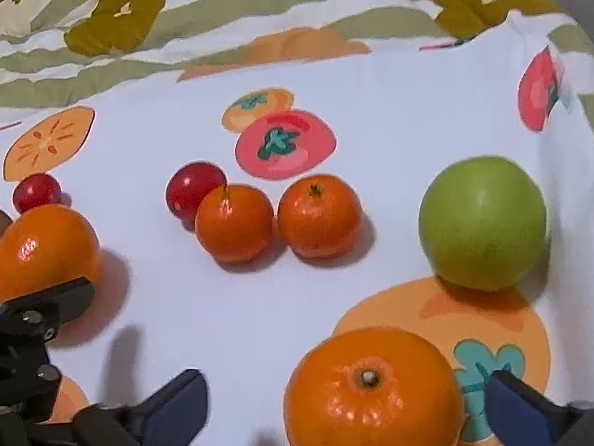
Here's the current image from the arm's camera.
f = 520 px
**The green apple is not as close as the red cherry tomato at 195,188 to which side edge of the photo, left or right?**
left

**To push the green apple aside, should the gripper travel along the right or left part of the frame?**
right

